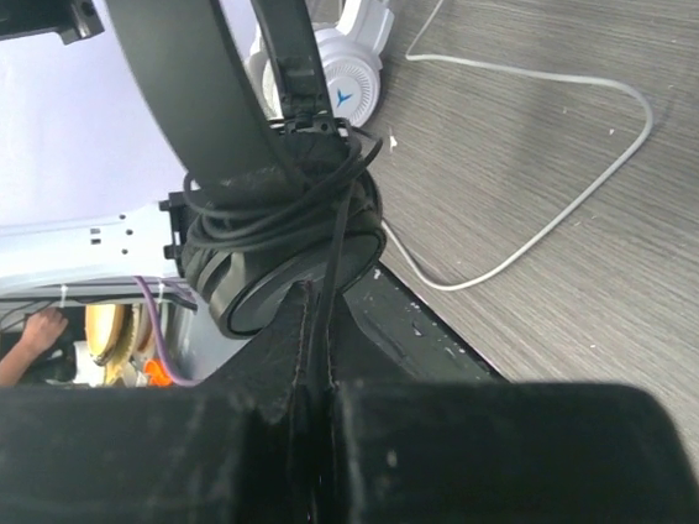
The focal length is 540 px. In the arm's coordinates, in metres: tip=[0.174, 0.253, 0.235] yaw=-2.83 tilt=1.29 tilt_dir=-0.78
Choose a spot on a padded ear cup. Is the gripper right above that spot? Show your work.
Padded ear cup: at (240, 279)
Where the gripper would land: (692, 302)
Error right in the picture ≈ -0.027 m
Error up in the picture ≈ 0.007 m
Picture right, in the arm's axes = (cos(yaw), sin(yaw)) = (cos(-2.83), sin(-2.83)) = (-0.952, -0.307)
Picture up, in the arm's axes = (-sin(yaw), cos(yaw)) = (0.307, -0.952)
Move = error right * picture right + error up * picture up = -0.027 * (-0.952, -0.307) + 0.007 * (0.307, -0.952) = (0.028, 0.002) m
Target = tip + move = (0.174, 0.253) + (0.028, 0.002) = (0.202, 0.255) m
Distance to move = sqrt(0.028^2 + 0.002^2) = 0.028 m
Lined up (within 0.02 m)? 0.028 >= 0.02, so no
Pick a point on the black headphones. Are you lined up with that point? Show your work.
Black headphones: at (284, 203)
Where the gripper would land: (692, 302)
Error right in the picture ≈ -0.010 m
Error up in the picture ≈ 0.028 m
Picture right, in the arm's axes = (cos(yaw), sin(yaw)) = (cos(-2.83), sin(-2.83)) = (-0.952, -0.307)
Picture up, in the arm's axes = (-sin(yaw), cos(yaw)) = (0.307, -0.952)
Move = error right * picture right + error up * picture up = -0.010 * (-0.952, -0.307) + 0.028 * (0.307, -0.952) = (0.018, -0.024) m
Target = tip + move = (0.174, 0.253) + (0.018, -0.024) = (0.192, 0.229) m
Distance to move = sqrt(0.018^2 + (-0.024)^2) = 0.030 m
Lined up (within 0.02 m)? 0.030 >= 0.02, so no
